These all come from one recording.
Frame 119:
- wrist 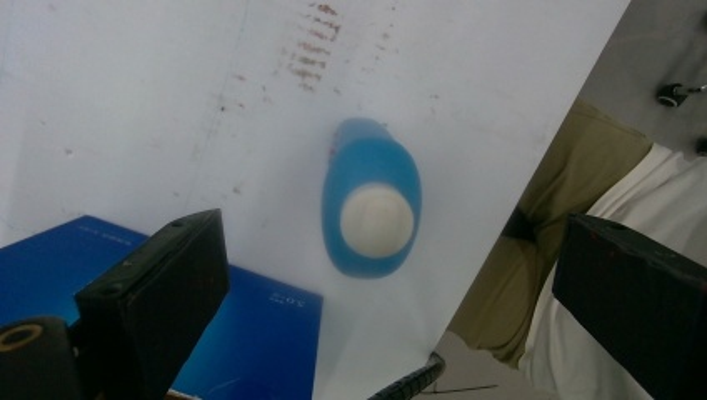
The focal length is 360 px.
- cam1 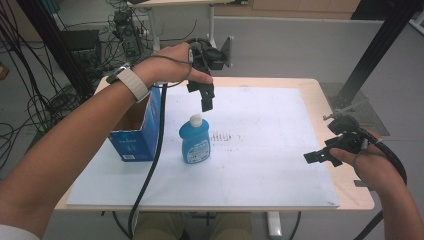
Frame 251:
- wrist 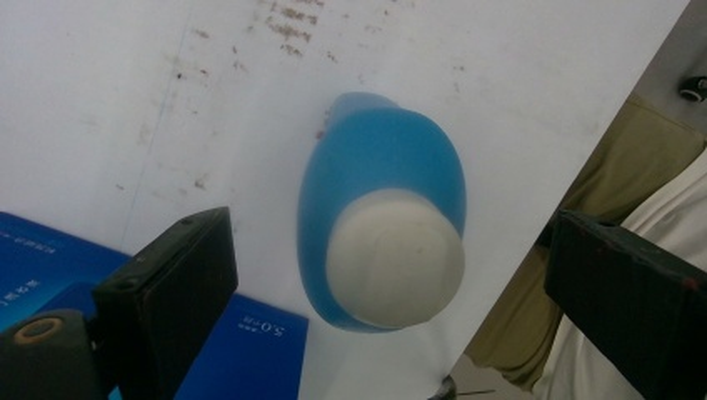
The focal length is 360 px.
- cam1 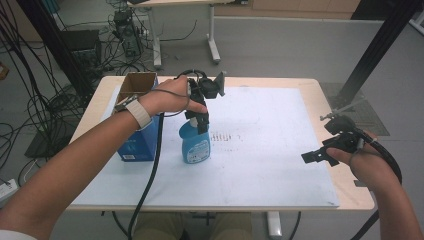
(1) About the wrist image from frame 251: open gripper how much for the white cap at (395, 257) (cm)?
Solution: My estimate is 3.0 centimeters.
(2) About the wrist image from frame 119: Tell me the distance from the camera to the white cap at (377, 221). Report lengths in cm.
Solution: That's 15.2 centimeters.
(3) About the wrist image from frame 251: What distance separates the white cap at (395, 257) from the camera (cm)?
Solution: I'd estimate 7.5 centimeters.
